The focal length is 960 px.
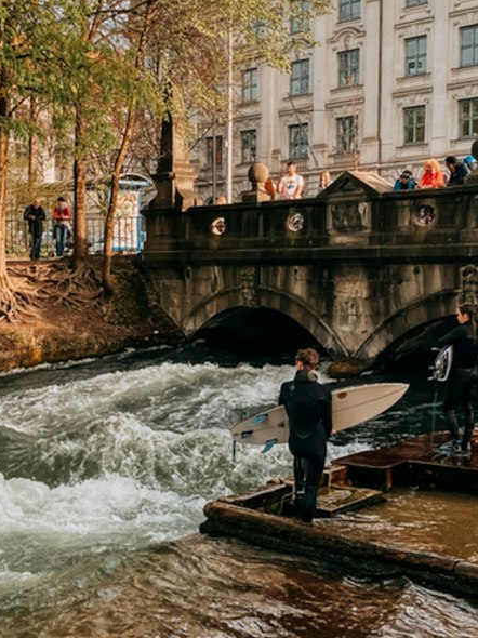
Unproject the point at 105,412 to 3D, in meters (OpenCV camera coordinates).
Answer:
(-2.71, 1.89, 19.23)

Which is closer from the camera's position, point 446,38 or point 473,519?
point 473,519

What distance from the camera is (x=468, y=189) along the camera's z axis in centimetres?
2047

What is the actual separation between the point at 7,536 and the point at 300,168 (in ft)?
146

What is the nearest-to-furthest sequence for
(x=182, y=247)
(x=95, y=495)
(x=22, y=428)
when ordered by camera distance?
(x=95, y=495), (x=22, y=428), (x=182, y=247)

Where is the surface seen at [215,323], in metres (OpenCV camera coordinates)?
(-0.69, 0.15, 27.78)

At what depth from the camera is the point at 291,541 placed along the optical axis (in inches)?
376

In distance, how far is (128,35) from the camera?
2757 centimetres

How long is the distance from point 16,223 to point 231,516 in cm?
3035

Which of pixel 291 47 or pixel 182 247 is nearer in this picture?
pixel 182 247

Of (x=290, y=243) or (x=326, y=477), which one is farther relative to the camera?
(x=290, y=243)

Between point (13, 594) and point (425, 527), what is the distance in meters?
4.25

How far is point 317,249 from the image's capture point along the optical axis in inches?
926

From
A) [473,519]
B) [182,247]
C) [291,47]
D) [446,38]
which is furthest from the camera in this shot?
[446,38]

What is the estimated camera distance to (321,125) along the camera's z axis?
5322 centimetres

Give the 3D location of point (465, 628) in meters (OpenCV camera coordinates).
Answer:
(1.76, 2.42, 7.59)

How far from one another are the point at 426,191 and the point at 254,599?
47.6ft

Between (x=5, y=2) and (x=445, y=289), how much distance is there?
35.4ft

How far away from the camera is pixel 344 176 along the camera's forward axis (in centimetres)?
2349

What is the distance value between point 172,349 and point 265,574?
63.2 feet

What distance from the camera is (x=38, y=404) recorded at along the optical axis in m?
19.8

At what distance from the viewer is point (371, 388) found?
40.1ft

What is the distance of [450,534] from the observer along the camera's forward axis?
32.0ft
